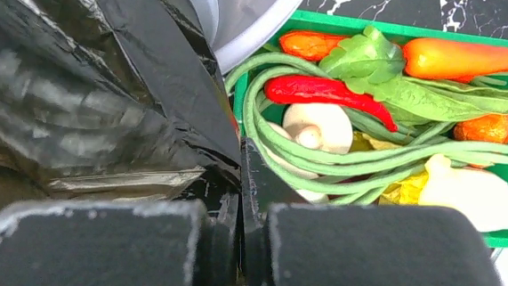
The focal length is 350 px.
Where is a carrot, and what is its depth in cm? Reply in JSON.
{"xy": [432, 59], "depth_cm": 37.7}
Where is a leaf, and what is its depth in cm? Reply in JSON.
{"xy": [367, 56], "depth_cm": 38.6}
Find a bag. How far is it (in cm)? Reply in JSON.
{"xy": [80, 134], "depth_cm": 11.8}
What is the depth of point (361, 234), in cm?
3.2
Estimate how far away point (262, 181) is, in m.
0.094
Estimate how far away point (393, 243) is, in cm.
3.2
